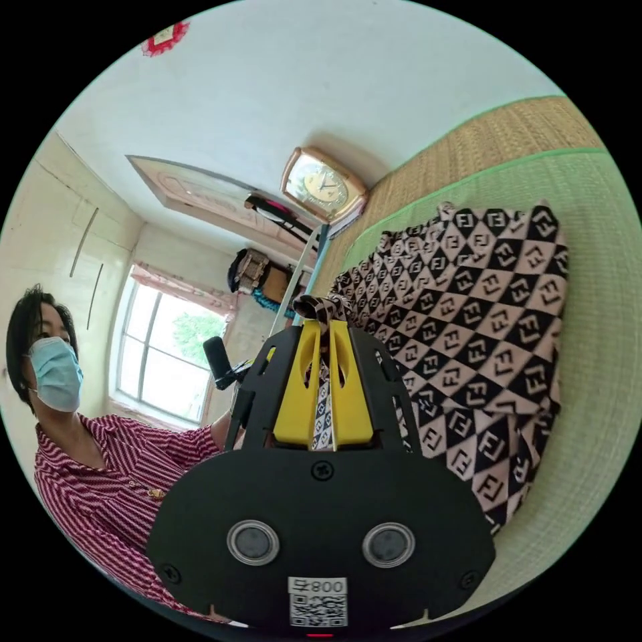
Pixel (174, 206) is how far from the camera? Use m.
=> 1.49 m
How far back from the lens is pixel (157, 386)? Use m.
=> 2.72 m
Distance of pixel (195, 374) from the lens? Use m.
=> 3.06 m
